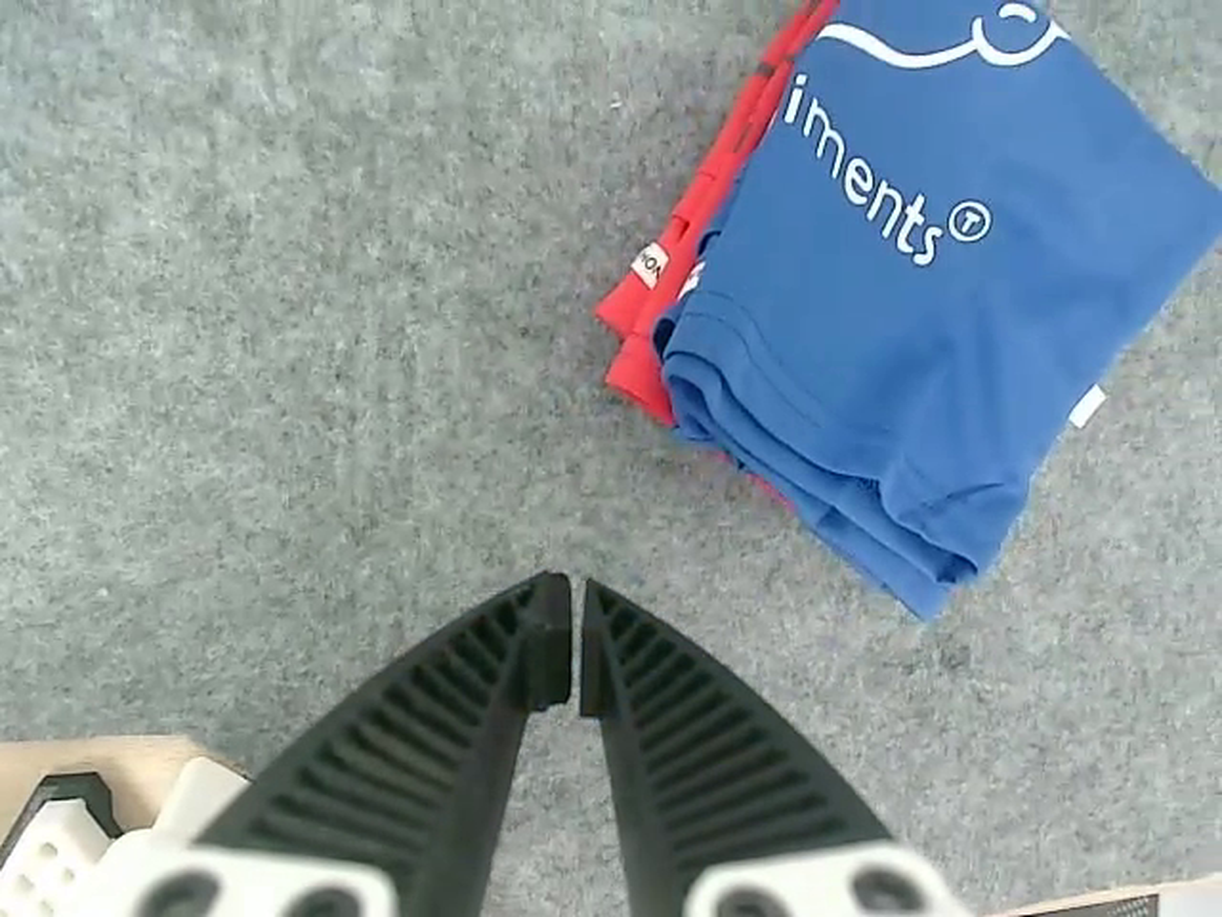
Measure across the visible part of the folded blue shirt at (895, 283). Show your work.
Actual size ≈ 16.4 cm
Endpoints: (759, 478), (1068, 37)
Size in the image = √((1068 − 759)² + (478 − 37)²) = 538 px
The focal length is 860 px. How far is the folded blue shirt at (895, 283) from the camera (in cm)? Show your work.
Depth = focal length × actual size ÷ size in the image = 860 × 16.4 ÷ 538 = 26.2 cm
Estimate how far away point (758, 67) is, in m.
0.272
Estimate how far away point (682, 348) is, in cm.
22.1
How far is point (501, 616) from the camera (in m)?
0.125
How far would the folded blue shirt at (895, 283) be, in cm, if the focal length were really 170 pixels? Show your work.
Depth = focal length × actual size ÷ size in the image = 170 × 16.4 ÷ 538 = 5.2 cm
